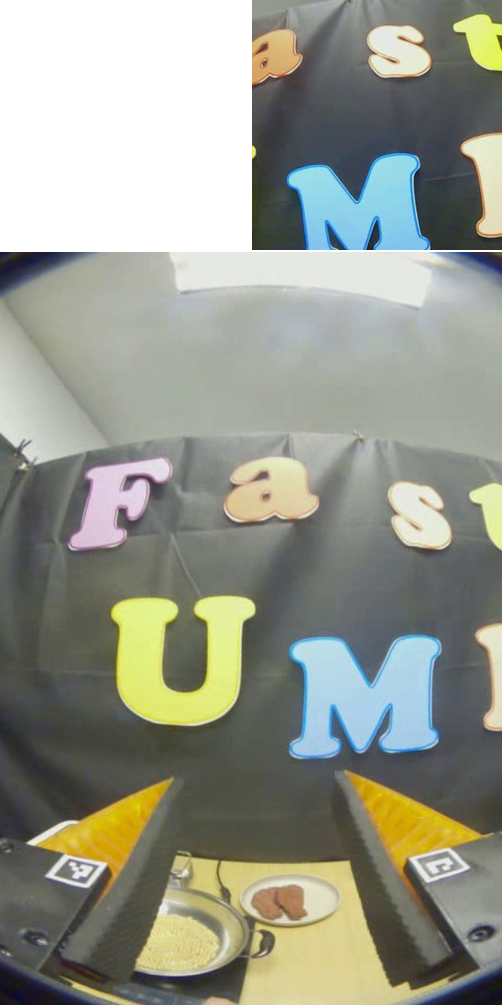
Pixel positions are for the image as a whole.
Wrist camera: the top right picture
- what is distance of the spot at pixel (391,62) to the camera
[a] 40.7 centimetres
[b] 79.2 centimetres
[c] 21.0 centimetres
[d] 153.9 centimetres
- [b]
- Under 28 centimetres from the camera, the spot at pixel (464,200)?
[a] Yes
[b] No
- [b]
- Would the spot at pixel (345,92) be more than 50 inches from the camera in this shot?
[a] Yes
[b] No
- [b]
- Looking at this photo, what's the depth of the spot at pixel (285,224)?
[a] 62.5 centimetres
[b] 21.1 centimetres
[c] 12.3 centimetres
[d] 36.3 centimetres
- [a]
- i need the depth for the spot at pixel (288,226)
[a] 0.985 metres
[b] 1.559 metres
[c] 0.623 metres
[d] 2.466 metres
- [c]
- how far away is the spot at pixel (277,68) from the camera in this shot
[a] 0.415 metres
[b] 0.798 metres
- [b]
